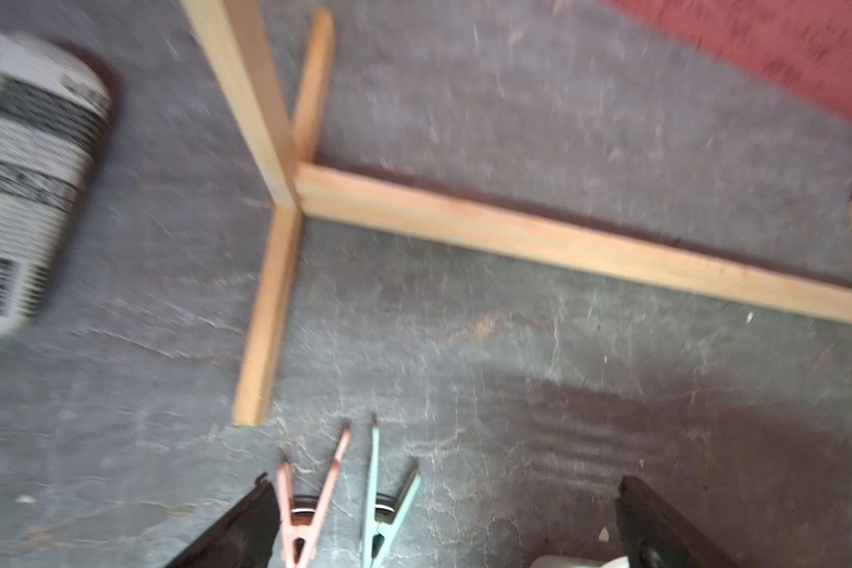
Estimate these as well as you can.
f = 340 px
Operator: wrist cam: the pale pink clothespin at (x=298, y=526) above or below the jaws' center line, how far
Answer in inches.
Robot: Down by 4 inches.
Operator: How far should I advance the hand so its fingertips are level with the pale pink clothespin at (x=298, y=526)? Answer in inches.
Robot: 2 inches.
